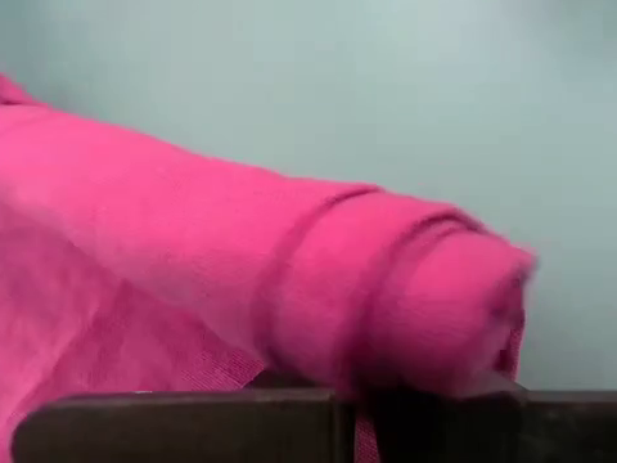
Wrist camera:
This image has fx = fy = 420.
(1) I'm trying to tell which is farther from the camera, point (124, 317) or point (77, 412).
Solution: Point (124, 317) sits farther back.
(2) I'm trying to tell which is farther from the camera, point (408, 300) or point (147, 349).
Solution: Point (147, 349) sits farther back.
(3) Is distance camera to point (142, 320) smaller than 210 mm?
Solution: yes
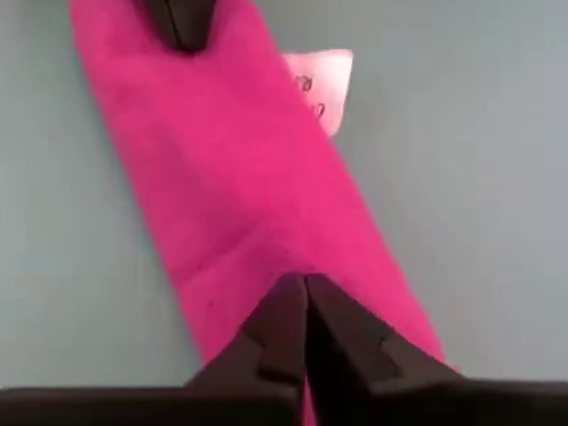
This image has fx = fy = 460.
(4) I'm trying to tell which is farther from the camera, point (72, 164) or point (554, 391).
Solution: Point (72, 164) sits farther back.
(5) I'm trying to tell which is farther from the camera, point (147, 395) or point (530, 295).
Solution: Point (530, 295) sits farther back.
(6) Is distance camera to point (90, 112) smaller than 410 mm?
Solution: yes
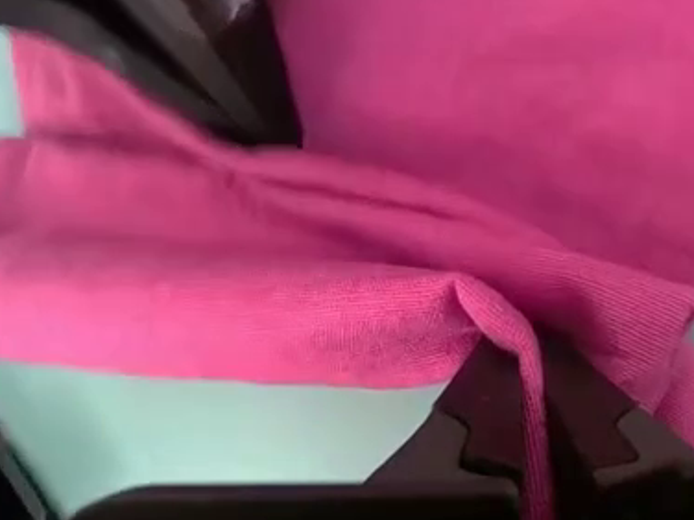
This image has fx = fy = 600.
(7) I'm trying to tell which is farther from the camera, point (242, 117) or point (54, 454).
Solution: Point (54, 454) sits farther back.
(8) I'm trying to tell which is farther from the camera, point (224, 447) or point (453, 142).
Solution: Point (224, 447) sits farther back.
(9) Is distance camera to point (634, 413) smaller than 100 mm?
Solution: yes
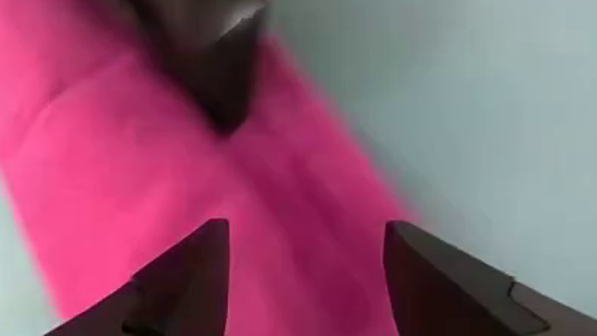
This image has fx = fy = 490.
(10) I'm trying to tell which is farther from the camera, point (207, 272) or point (312, 66).
Solution: Point (312, 66) sits farther back.
(11) I'm trying to tell which is farther from the camera, point (404, 149) or point (224, 282).
Solution: Point (404, 149) sits farther back.
(12) Is distance camera to point (27, 282) smaller than 300 mm?
Solution: yes
